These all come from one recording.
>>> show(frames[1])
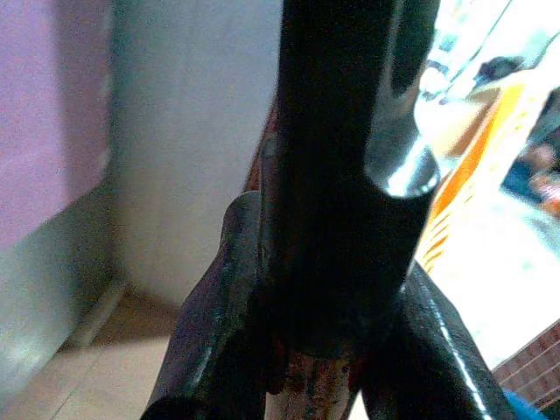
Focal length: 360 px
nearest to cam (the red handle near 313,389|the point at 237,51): The red handle near 313,389.
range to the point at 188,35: 61 cm.
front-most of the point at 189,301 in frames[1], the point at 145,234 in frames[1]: The point at 189,301 in frames[1].
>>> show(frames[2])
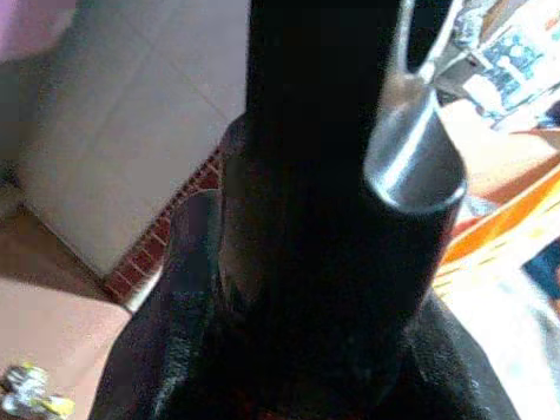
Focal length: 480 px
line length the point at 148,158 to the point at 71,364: 39 cm.
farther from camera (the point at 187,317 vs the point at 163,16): The point at 163,16.
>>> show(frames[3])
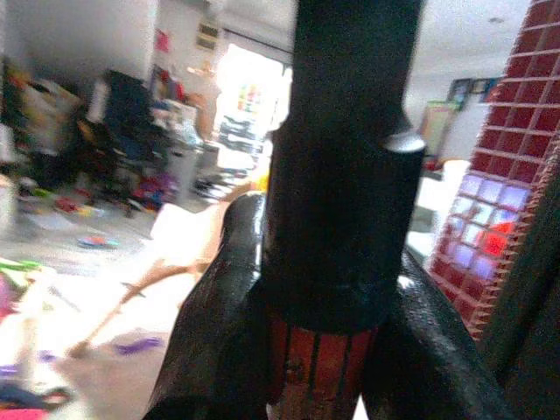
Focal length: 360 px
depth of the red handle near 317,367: 6 cm.
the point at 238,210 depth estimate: 8 cm.
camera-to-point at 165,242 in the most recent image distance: 106 cm.
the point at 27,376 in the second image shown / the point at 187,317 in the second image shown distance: 83 cm.
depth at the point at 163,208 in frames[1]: 80 cm.
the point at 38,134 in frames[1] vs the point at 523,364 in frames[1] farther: The point at 523,364 in frames[1].
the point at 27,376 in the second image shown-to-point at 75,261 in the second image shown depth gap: 19 cm.
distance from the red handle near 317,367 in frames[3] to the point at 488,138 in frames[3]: 75 cm.
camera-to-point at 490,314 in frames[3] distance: 69 cm.
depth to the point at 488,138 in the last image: 69 cm.
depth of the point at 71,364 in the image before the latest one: 82 cm.
